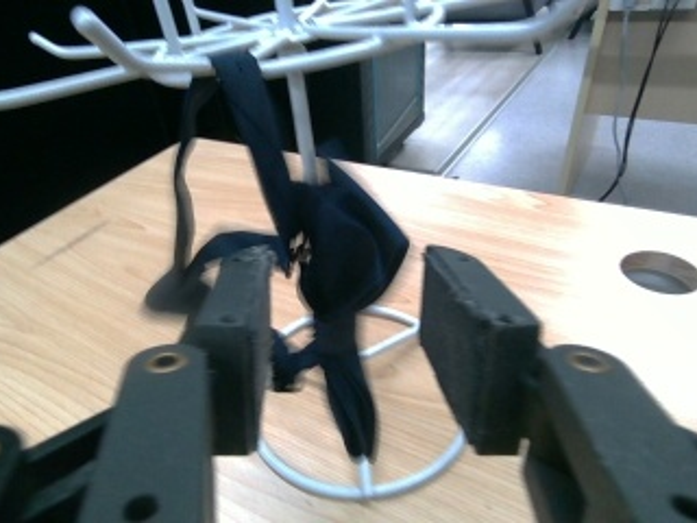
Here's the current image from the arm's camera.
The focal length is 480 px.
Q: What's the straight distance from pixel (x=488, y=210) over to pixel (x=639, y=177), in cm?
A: 148.9 centimetres
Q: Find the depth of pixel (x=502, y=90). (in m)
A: 2.428 metres
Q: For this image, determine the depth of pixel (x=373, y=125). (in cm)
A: 160.2 centimetres
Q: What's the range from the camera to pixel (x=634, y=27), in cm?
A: 116.6 centimetres
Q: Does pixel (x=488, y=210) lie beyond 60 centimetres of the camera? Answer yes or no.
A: no
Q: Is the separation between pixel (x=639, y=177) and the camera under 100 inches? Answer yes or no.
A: yes
